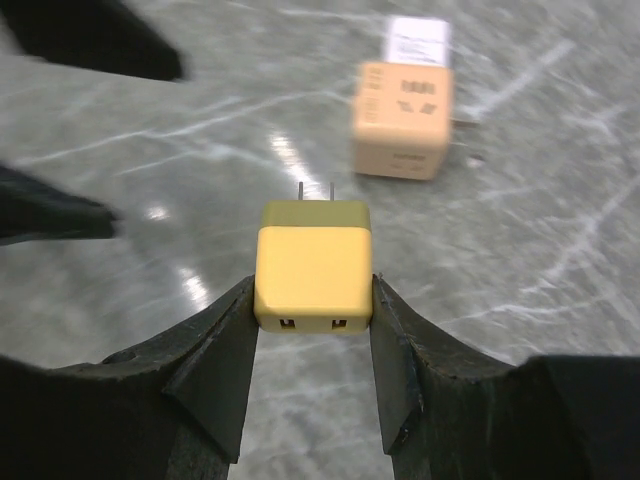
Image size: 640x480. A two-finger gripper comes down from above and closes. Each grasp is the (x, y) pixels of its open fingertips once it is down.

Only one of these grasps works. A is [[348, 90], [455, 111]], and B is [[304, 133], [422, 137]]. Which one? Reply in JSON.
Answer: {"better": "A", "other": "finger_hits_object"}

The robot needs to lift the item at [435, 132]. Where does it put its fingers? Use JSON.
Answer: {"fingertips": [[338, 124], [457, 131]]}

